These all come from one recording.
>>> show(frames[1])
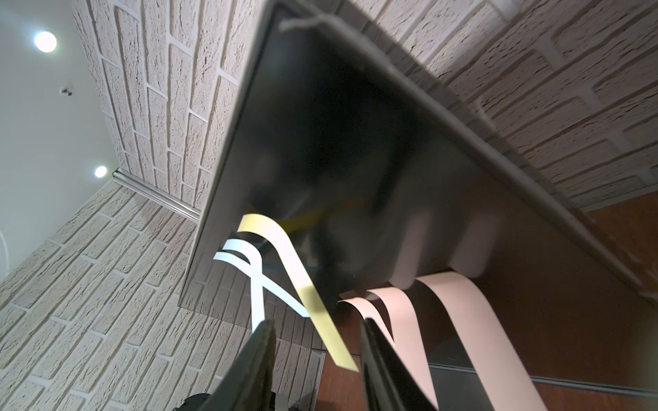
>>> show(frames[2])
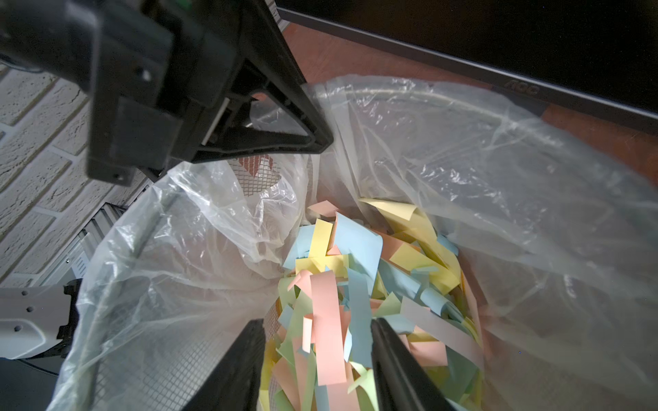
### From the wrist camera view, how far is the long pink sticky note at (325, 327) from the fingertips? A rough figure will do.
Close to 75 mm.

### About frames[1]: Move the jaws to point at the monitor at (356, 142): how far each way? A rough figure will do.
Approximately 9 mm to the right and 74 mm up.

